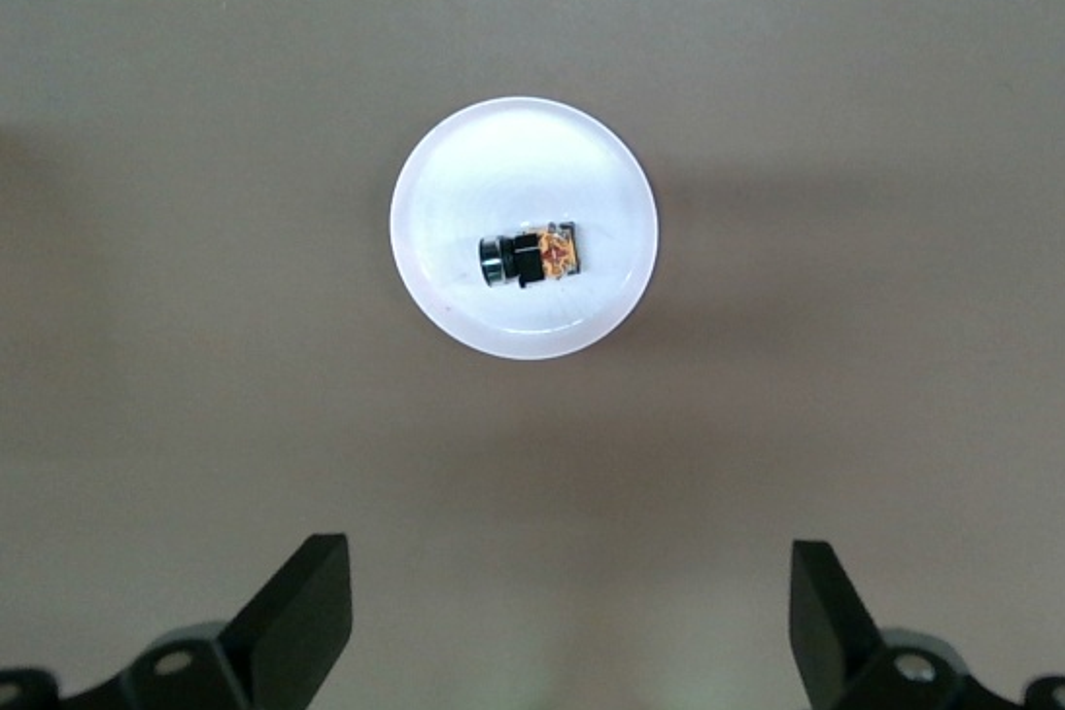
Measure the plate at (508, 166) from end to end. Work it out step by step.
True size: about 18.5 cm
Edges: (391, 228), (657, 228)
Size in pixels = 657 - 391 = 266 px
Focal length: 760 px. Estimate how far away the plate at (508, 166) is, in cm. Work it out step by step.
Distance from the camera = focal length * true size / size in pixels = 760 * 18.5 / 266 = 52.9 cm
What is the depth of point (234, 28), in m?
0.501
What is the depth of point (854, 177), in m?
0.527
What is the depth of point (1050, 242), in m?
0.539
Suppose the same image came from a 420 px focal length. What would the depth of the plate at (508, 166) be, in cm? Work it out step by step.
Distance from the camera = focal length * true size / size in pixels = 420 * 18.5 / 266 = 29.2 cm
